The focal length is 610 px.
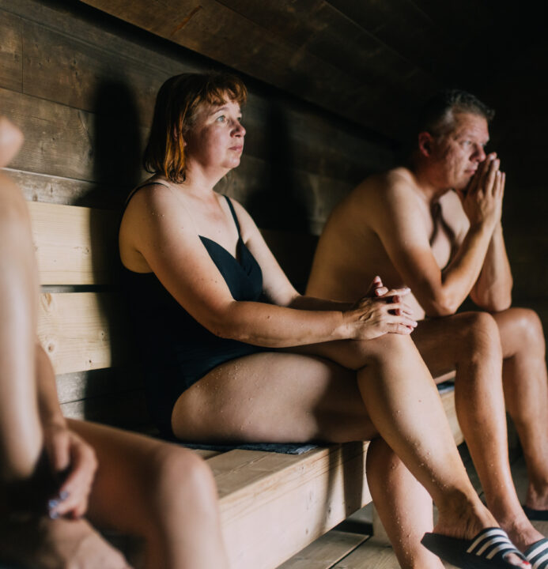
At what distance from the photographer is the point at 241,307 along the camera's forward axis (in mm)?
1085

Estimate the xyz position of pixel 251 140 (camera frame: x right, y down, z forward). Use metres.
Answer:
(-0.07, -0.45, 1.93)

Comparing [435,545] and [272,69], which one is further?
[272,69]

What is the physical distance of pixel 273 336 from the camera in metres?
1.11

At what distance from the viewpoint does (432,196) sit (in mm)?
1856

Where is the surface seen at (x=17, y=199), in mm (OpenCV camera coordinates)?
(-208, -69, 497)

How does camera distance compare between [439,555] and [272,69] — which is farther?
[272,69]

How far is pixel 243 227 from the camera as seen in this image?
1.46m

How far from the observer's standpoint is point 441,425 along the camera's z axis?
107 centimetres

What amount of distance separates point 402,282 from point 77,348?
912 mm

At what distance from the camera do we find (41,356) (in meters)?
0.54

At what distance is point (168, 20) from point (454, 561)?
4.35ft

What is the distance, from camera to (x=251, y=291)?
1350 mm

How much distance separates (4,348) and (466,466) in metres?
2.04

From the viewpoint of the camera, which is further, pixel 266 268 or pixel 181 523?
pixel 266 268

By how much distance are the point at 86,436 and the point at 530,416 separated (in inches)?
54.7

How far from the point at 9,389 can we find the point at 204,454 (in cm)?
67

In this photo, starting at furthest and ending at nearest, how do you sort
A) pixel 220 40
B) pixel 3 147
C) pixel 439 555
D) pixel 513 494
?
1. pixel 220 40
2. pixel 513 494
3. pixel 439 555
4. pixel 3 147

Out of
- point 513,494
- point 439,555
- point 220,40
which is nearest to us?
point 439,555

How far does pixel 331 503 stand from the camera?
1.20 metres

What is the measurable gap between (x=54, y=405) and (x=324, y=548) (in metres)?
1.26

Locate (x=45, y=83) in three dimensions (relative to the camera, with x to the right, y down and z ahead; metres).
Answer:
(-0.48, -0.42, 1.28)

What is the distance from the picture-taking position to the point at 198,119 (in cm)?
133
